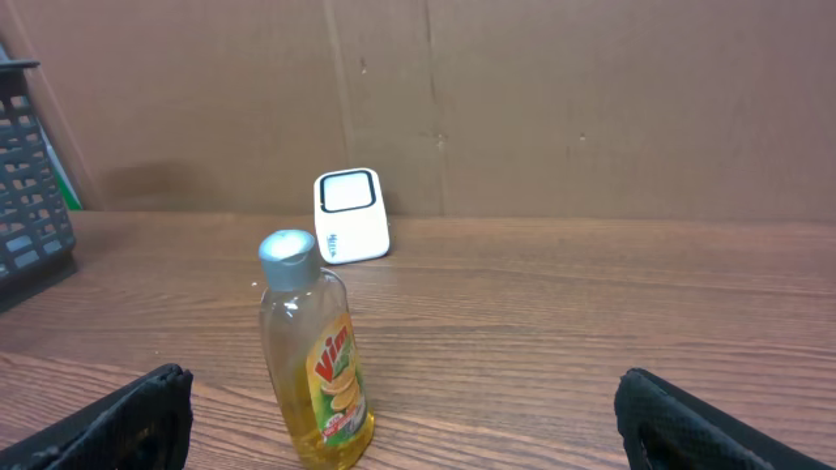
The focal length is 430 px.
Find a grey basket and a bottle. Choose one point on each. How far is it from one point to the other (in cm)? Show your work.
Grey basket: at (35, 230), depth: about 54.4 cm
Bottle: at (308, 345), depth: about 23.9 cm
Gap across the image: about 43.6 cm
Depth gap = 54.4 - 23.9 = 30.5 cm
Distance = sqrt(gap across the image^2 + depth gap^2) = sqrt(43.6^2 + 30.5^2) = 53.2 cm
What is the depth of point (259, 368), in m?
0.384
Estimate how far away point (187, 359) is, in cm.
40.6
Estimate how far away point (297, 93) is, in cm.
64.6
